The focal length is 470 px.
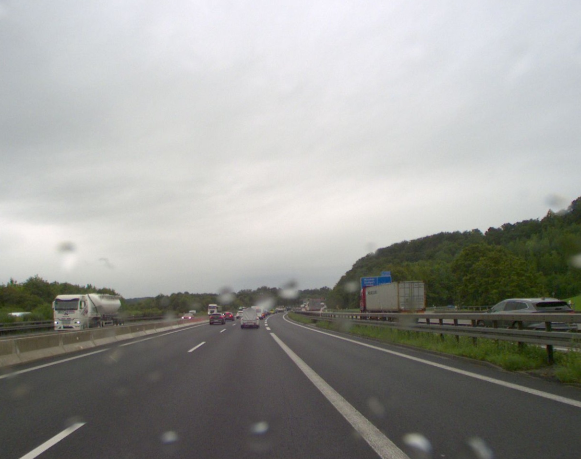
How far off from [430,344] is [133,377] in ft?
37.4

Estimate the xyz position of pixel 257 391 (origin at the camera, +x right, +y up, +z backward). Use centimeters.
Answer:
(-66, -304, -852)

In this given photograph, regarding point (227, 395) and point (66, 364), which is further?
point (66, 364)

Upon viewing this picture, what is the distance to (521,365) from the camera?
11880mm

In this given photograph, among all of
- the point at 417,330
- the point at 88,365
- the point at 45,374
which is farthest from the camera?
the point at 417,330

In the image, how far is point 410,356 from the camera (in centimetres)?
1489

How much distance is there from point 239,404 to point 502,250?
211 ft

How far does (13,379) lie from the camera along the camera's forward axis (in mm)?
10220

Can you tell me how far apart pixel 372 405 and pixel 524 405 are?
2339 millimetres

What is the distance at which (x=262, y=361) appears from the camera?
13919mm

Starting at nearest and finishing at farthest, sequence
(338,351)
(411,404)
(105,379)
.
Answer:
(411,404) < (105,379) < (338,351)

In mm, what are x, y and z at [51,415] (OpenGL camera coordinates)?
(-3700, -2786, -6490)

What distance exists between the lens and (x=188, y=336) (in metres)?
28.9

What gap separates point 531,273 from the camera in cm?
5379

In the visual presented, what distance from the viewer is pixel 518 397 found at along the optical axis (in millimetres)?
7960

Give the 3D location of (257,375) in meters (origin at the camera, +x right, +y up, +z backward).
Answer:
(-0.83, -3.43, -10.66)

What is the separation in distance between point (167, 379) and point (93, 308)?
37425 millimetres

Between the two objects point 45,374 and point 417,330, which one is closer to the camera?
point 45,374

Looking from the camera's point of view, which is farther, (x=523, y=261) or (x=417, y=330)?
(x=523, y=261)

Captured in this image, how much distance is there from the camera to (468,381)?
9820 mm

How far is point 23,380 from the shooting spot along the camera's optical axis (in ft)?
32.9

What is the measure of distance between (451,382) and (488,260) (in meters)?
51.7

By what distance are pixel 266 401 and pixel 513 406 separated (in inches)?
151
